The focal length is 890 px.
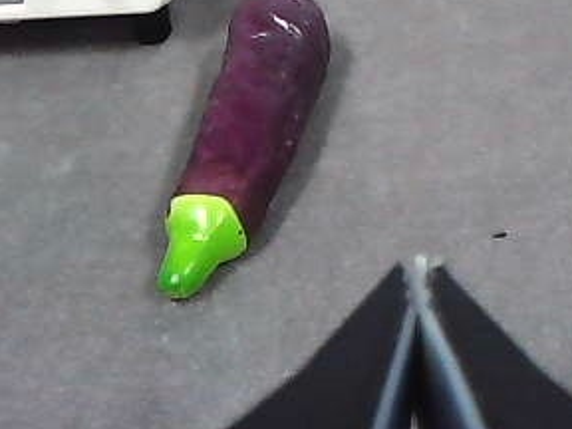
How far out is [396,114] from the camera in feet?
1.244

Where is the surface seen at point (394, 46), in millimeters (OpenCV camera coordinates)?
(51, -81, 424)

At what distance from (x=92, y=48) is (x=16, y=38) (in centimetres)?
4.4

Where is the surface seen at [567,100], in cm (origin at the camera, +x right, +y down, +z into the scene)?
(12.0, -4.8, 37.0)

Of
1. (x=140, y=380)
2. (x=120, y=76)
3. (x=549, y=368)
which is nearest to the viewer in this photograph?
(x=549, y=368)

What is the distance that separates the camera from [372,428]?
3.37 inches

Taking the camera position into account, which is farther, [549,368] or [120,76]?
[120,76]

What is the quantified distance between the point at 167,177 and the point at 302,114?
0.191 ft

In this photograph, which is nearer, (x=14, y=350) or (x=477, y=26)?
(x=14, y=350)

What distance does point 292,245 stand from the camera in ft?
1.061

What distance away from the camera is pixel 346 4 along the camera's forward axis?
1.523 feet

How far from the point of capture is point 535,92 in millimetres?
378

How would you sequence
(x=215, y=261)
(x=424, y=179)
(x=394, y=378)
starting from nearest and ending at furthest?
(x=394, y=378) → (x=215, y=261) → (x=424, y=179)

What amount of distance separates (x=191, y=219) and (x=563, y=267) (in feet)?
0.408

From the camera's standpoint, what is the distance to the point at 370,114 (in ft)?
1.253

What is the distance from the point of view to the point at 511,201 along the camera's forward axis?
0.325 metres

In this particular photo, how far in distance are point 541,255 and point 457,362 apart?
215 millimetres

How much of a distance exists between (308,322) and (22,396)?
0.281 ft

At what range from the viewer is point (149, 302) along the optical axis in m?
0.311

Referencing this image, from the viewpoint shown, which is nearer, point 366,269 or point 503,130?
point 366,269

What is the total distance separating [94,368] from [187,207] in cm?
5.6

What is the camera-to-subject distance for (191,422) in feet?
0.891

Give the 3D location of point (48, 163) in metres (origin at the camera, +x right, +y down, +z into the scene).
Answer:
(-0.095, -0.021, 0.382)
